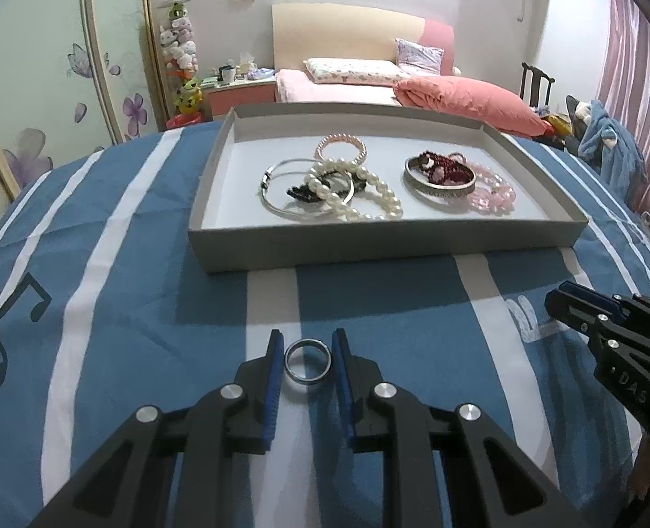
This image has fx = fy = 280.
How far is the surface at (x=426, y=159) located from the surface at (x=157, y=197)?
25.0 cm
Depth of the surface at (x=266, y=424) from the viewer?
6.3 cm
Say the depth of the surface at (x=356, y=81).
147.5 cm
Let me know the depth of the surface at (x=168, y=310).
13.8 cm
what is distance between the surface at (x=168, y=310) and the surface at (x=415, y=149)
27.8 cm
